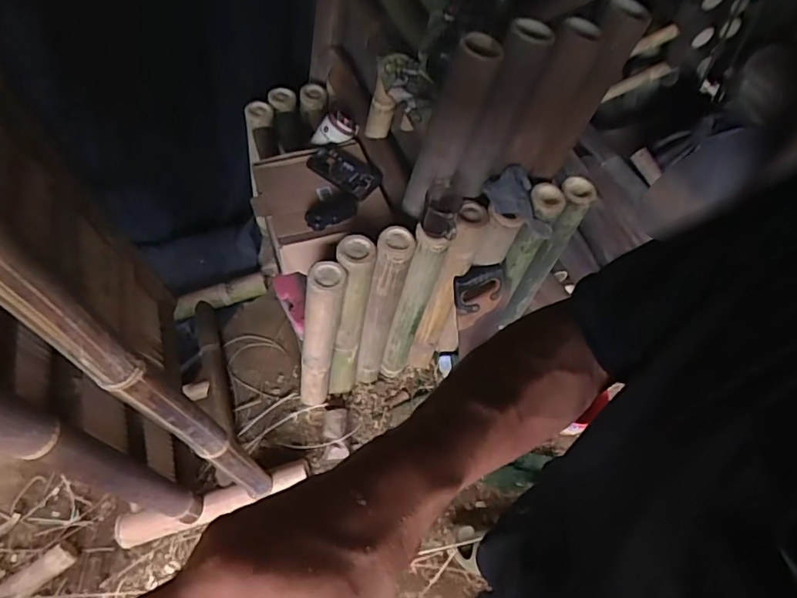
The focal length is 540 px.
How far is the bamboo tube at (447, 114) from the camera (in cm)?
99.7
